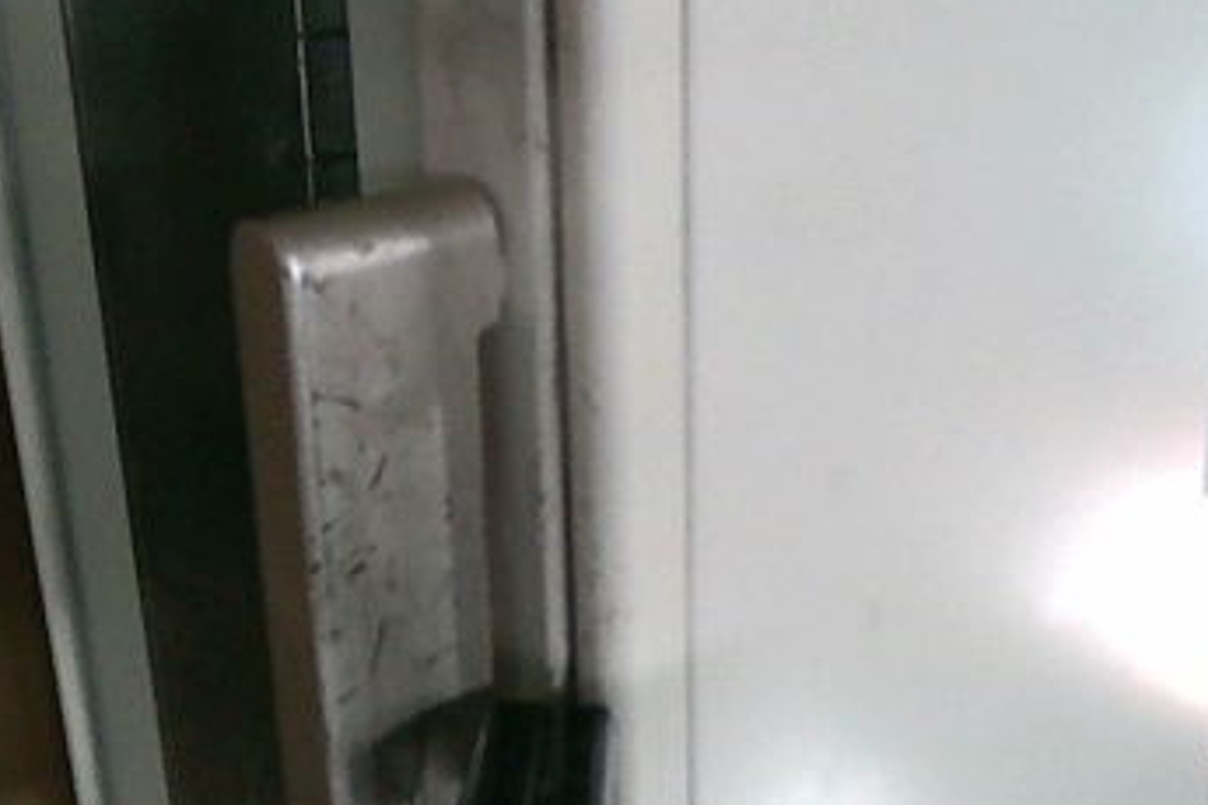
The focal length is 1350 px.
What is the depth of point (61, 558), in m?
0.282
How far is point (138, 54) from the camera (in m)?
0.210
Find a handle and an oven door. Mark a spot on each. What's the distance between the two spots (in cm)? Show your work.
Handle: at (372, 467), depth ~ 14.3 cm
Oven door: at (180, 299), depth ~ 21.8 cm
Gap across the image ~ 5.0 cm
Depth gap = 21.8 - 14.3 = 7.5 cm
Straight-line distance = sqrt(gap across the image**2 + depth gap**2) = sqrt(5.0**2 + 7.5**2) = 9.0 cm
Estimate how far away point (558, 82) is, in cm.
13.9
